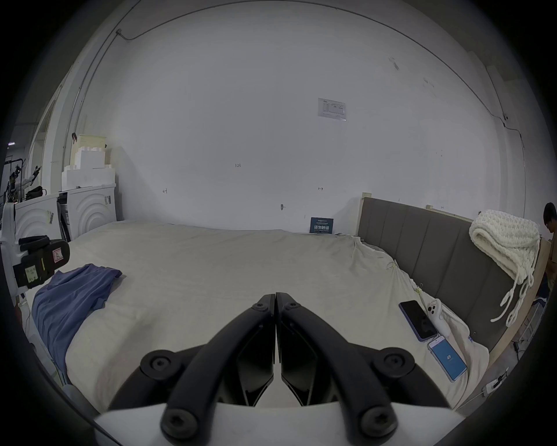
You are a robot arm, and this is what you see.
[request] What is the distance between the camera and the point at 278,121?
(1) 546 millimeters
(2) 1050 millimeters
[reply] 2
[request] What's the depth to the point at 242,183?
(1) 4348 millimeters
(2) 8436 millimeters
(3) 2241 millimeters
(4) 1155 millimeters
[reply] 4
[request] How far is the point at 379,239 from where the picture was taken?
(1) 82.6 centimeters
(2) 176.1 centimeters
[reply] 1
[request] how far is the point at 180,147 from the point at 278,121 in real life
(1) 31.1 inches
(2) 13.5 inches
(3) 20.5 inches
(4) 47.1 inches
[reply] 1
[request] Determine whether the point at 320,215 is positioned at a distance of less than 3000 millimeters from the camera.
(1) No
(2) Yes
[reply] 2
